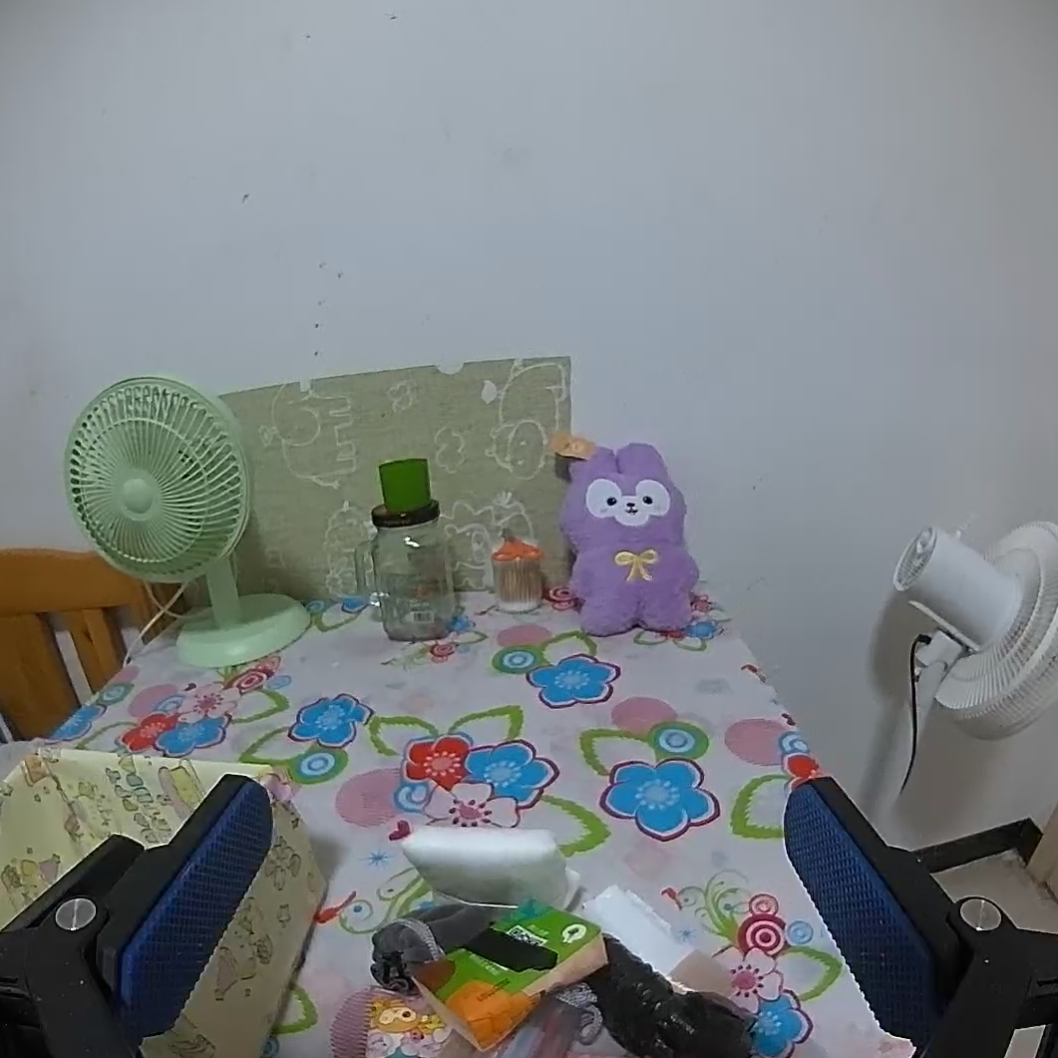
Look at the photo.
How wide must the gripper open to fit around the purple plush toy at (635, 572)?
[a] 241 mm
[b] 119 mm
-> b
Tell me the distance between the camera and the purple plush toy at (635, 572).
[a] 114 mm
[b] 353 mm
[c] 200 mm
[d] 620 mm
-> d
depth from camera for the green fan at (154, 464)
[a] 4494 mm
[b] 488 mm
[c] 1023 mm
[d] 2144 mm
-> b
